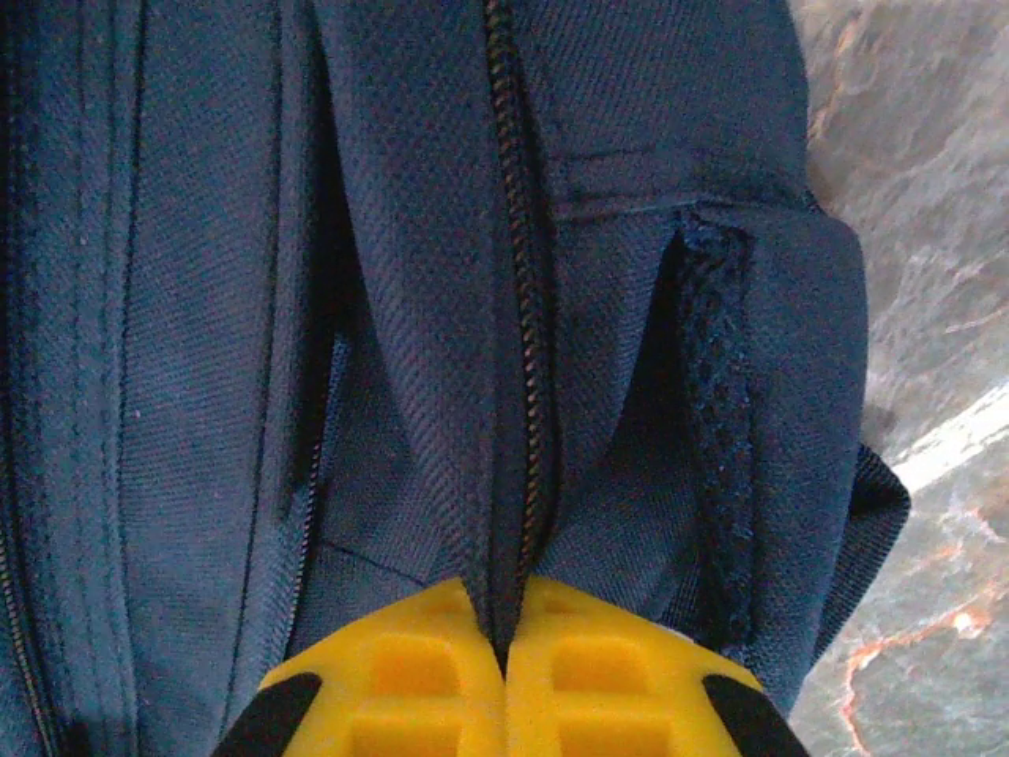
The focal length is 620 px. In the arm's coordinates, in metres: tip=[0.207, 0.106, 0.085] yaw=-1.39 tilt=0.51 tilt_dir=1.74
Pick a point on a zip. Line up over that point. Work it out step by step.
Zip: pixel (513, 238)
Spot straight below the gripper: (600, 485)
Offset right in the image: about -0.009 m
Offset up in the image: about 0.051 m
Image right, in the arm's axes = (cos(yaw), sin(yaw)) = (cos(-1.39), sin(-1.39)) = (0.180, -0.984)
Image up, in the arm's axes = (-sin(yaw), cos(yaw)) = (0.984, 0.180)
Move = offset right * image right + offset up * image up = -0.009 * (0.180, -0.984) + 0.051 * (0.984, 0.180) = (0.049, 0.018) m
New position = tip + move = (0.207, 0.106) + (0.049, 0.018) = (0.256, 0.124) m
Distance to move = sqrt(0.049^2 + 0.018^2) = 0.052 m
Lined up to begin with (within 0.02 m)? 0.052 >= 0.02, so no
